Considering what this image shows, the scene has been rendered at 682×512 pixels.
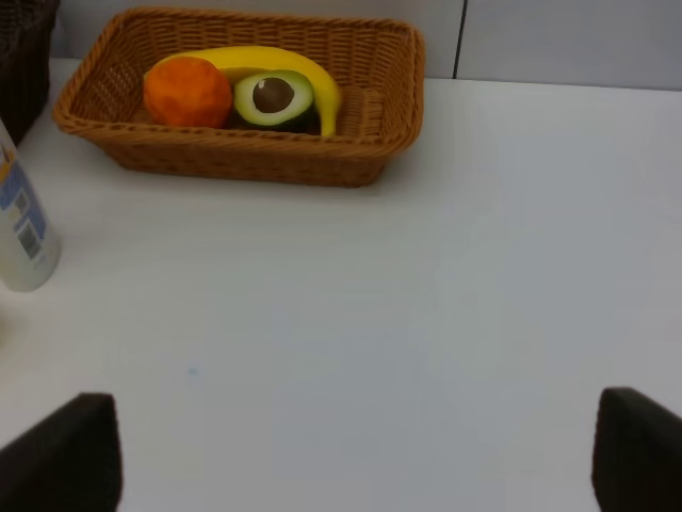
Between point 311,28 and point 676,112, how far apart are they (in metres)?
0.368

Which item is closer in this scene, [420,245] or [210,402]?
[210,402]

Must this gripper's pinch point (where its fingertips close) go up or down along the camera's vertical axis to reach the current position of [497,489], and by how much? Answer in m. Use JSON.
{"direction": "down", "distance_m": 0.103}

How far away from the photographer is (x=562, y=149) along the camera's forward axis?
600mm

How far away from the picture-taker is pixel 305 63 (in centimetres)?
60.2

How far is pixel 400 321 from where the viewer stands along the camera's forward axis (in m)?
0.464

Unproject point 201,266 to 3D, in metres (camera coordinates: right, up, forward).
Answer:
(-0.107, -0.004, 0.501)

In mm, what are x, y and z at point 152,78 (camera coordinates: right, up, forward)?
(-159, 156, 553)

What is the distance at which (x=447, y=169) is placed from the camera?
58.2 centimetres

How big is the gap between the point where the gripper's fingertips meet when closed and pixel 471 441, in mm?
303

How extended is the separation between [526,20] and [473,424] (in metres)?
0.415

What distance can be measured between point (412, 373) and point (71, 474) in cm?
35.0

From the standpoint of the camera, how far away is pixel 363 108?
63.7cm

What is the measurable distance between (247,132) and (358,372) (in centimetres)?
20.6

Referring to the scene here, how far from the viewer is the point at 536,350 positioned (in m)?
0.447

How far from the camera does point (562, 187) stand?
0.565 metres

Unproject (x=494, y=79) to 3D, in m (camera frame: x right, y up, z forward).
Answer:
(0.164, 0.190, 0.678)

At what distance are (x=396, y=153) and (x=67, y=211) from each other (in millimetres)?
279

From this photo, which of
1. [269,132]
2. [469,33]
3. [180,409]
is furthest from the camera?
[469,33]

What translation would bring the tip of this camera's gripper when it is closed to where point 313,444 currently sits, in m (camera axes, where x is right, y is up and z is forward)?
(-0.020, -0.083, 0.280)

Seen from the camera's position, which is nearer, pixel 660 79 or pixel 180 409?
pixel 180 409

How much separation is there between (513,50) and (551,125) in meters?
0.091

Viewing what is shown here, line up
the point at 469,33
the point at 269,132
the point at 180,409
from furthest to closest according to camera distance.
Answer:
1. the point at 469,33
2. the point at 269,132
3. the point at 180,409

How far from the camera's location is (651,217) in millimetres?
538

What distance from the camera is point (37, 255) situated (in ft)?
1.552

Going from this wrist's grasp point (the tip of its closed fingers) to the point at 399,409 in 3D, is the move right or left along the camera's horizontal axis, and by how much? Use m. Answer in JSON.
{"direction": "right", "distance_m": 0.034}
